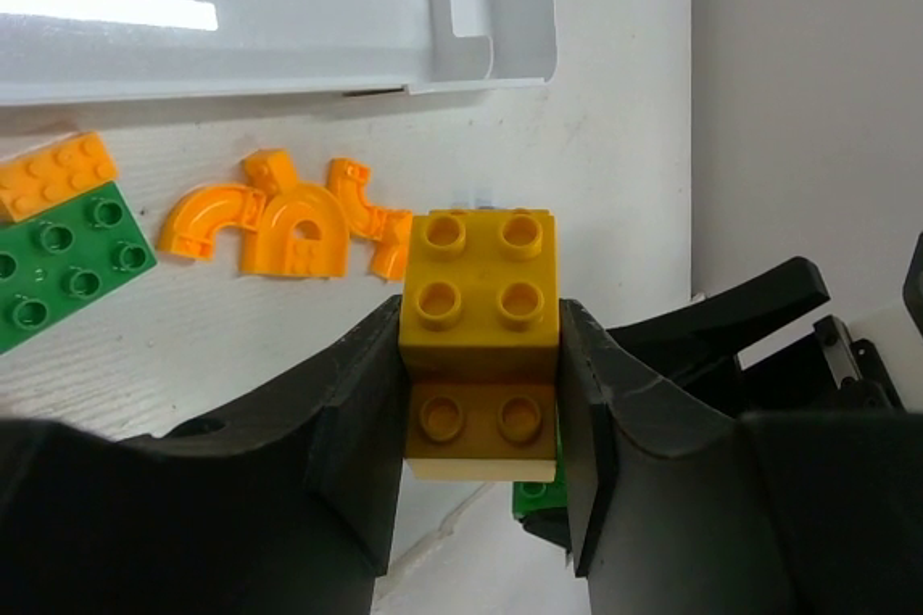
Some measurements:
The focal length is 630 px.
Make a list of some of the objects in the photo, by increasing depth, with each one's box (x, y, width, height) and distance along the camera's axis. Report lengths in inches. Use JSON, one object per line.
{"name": "green toy brick", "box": [0, 184, 156, 169], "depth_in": 7.3}
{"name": "orange arch toy block", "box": [158, 185, 108, 76], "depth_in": 8.8}
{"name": "orange curved toy block", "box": [240, 150, 110, 127], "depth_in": 10.7}
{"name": "orange curved toy block", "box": [329, 159, 83, 121], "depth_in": 11.3}

